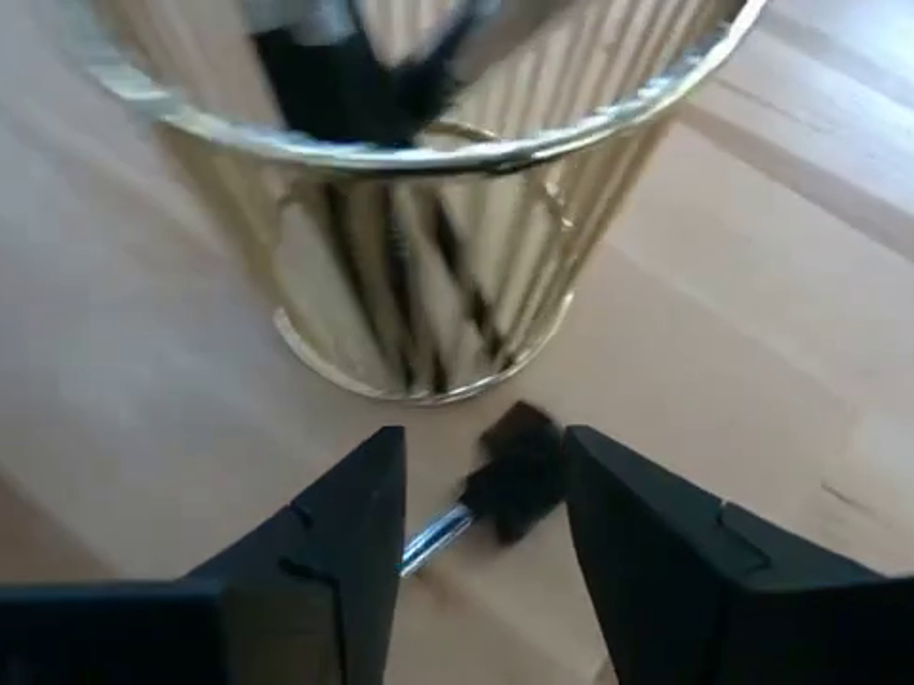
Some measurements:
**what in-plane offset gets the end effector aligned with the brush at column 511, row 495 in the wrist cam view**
right 0.5 centimetres, down 2.2 centimetres

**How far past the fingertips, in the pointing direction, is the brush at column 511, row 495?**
around 1.8 centimetres

